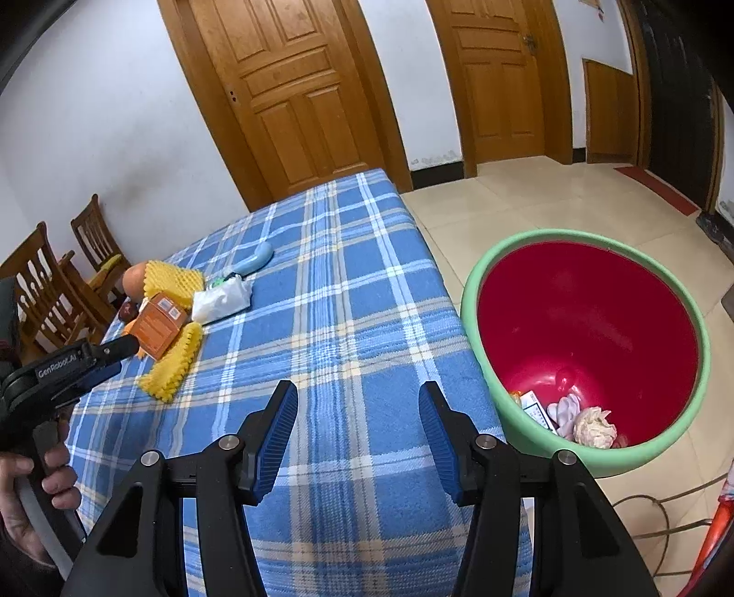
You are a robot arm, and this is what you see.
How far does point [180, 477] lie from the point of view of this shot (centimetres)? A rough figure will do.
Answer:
6cm.
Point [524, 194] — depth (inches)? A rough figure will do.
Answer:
50in.
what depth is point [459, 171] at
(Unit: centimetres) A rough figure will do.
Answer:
150cm.
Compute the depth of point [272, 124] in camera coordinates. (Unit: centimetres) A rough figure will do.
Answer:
136cm.
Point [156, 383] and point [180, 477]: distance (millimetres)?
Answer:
196mm.
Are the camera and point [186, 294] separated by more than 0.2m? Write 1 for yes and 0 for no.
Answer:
1
